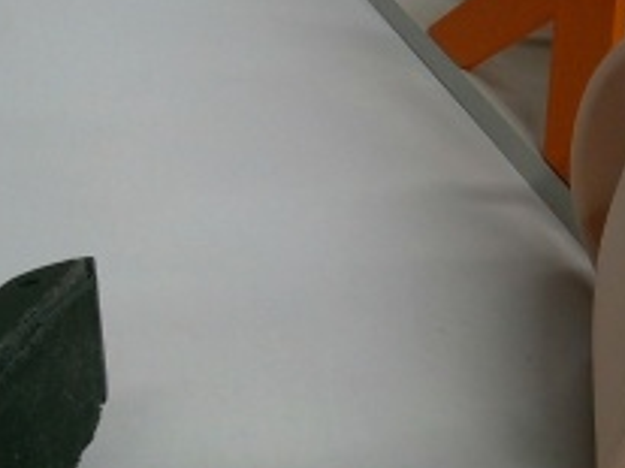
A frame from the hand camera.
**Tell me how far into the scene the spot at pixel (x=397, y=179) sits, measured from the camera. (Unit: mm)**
Looks like 254 mm.

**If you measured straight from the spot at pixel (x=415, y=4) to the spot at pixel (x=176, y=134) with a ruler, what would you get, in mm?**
The distance is about 211 mm.

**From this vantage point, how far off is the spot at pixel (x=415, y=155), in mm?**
I'd estimate 273 mm.

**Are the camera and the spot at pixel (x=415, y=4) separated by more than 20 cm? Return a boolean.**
true

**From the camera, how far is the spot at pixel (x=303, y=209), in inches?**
Estimated at 8.7 in.

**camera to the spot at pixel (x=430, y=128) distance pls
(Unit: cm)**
Somewhere near 29.5 cm.

